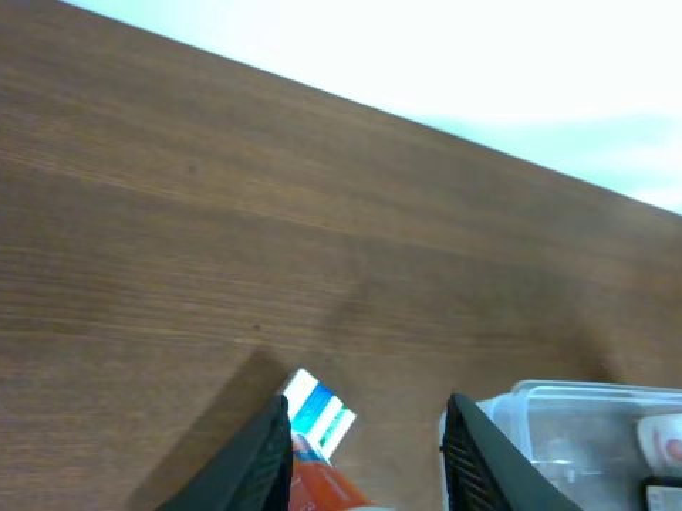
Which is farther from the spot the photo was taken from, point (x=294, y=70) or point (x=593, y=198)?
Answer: Point (x=593, y=198).
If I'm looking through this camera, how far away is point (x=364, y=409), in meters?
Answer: 0.346 m.
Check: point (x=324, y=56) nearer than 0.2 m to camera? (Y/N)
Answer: N.
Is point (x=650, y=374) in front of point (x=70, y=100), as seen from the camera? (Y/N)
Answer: N.
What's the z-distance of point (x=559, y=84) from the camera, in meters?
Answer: 0.438 m.
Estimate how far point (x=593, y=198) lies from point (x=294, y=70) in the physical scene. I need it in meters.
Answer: 0.433 m.
